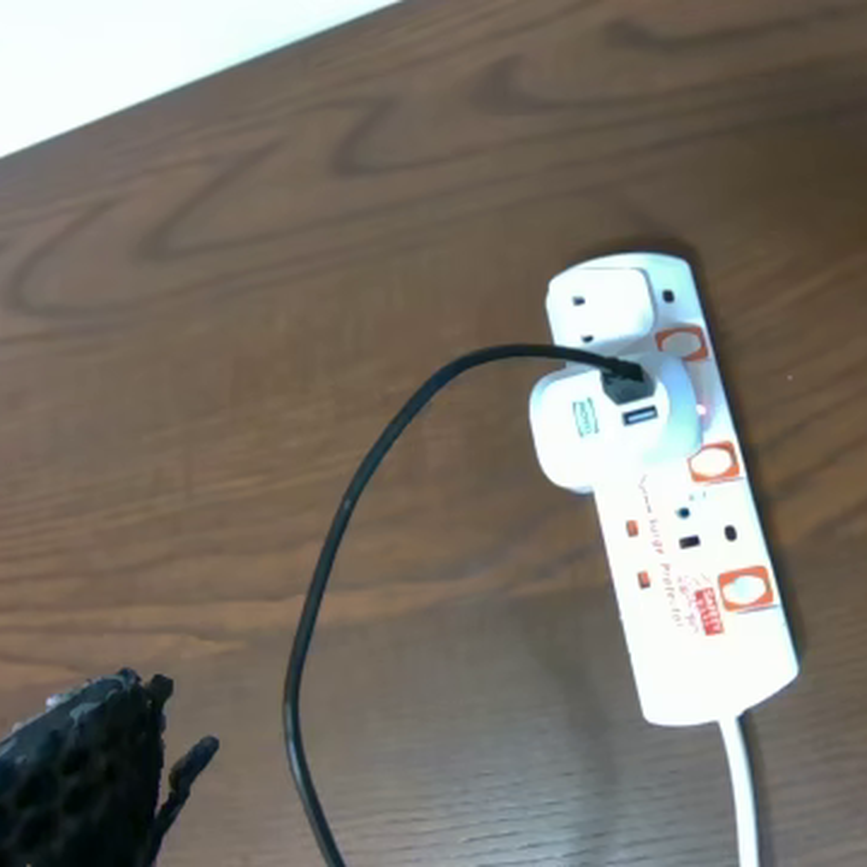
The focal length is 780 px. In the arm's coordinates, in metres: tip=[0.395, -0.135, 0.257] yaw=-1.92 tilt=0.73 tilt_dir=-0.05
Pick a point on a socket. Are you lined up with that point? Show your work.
Socket: at (685, 543)
Spot straight below the gripper: (675, 661)
Gap right in the picture ~ 0.006 m
Gap up in the picture ~ 0.048 m
Picture right, in the arm's axes = (cos(yaw), sin(yaw)) = (cos(-1.92), sin(-1.92)) = (-0.342, -0.940)
Picture up, in the arm's axes = (-sin(yaw), cos(yaw)) = (0.940, -0.342)
Move = gap right * picture right + gap up * picture up = 0.006 * (-0.342, -0.940) + 0.048 * (0.940, -0.342) = (0.043, -0.022) m
Goal = tip + move = (0.395, -0.135) + (0.043, -0.022) = (0.438, -0.157) m
Length of the move = sqrt(0.043**2 + (-0.022)**2) = 0.048 m
Lined up (within 0.02 m)? 0.048 >= 0.02, so no
